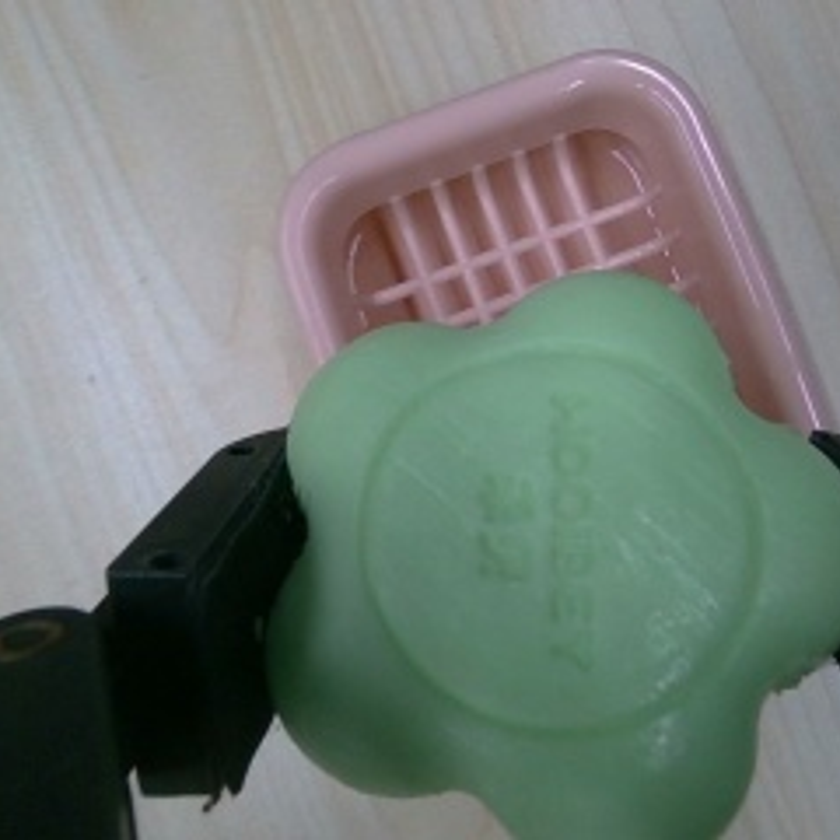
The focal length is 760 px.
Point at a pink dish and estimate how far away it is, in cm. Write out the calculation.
Position in the image: (533, 211)
Edge pixels: (295, 181), (762, 248)
Size in the image = sqrt((762 - 295)^2 + (248 - 181)^2) = 472 px
Real size ≈ 8.8 cm
Distance = focal length * real size / size in the image = 760 * 8.8 / 472 = 14.2 cm
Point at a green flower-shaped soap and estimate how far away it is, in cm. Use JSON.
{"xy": [561, 568], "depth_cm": 6.9}
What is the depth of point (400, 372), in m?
0.078
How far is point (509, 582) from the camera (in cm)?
7.0
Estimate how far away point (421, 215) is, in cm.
15.4
